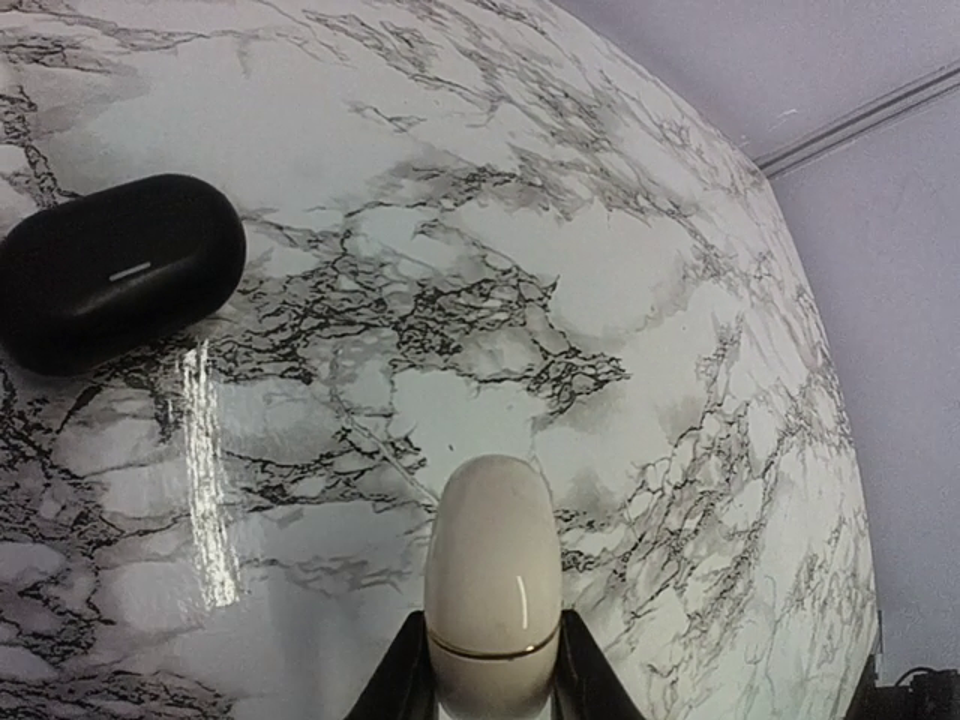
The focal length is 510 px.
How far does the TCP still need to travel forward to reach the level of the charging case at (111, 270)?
2.3 centimetres

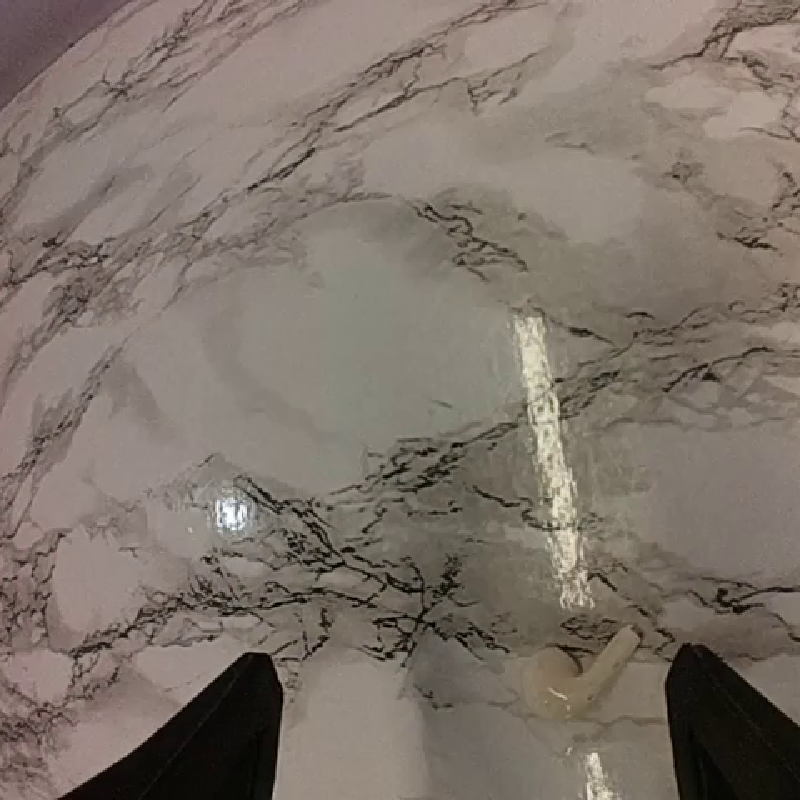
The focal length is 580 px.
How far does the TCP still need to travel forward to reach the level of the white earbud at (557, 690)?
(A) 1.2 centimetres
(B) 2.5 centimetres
B

